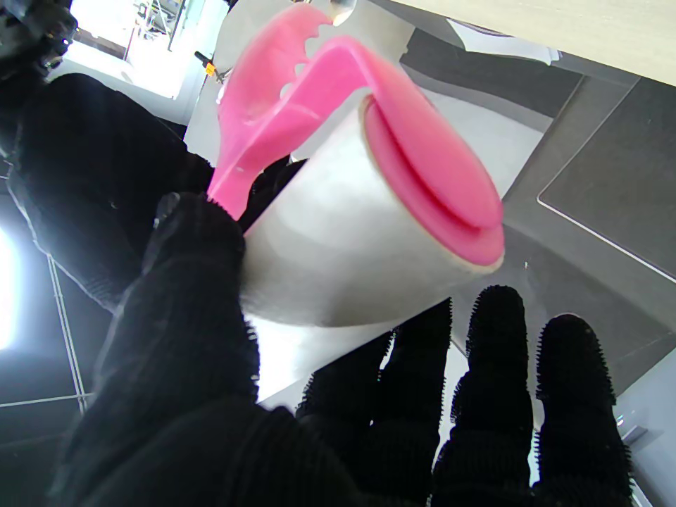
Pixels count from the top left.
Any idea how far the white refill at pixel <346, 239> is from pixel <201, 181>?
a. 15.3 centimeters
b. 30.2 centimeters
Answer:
a
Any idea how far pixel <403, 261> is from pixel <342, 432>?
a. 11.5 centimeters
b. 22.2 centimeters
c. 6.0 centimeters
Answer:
c
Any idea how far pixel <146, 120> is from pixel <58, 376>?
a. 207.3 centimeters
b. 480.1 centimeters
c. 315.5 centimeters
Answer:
c
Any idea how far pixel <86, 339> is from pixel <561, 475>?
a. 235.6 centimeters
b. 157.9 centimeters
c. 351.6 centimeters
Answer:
c
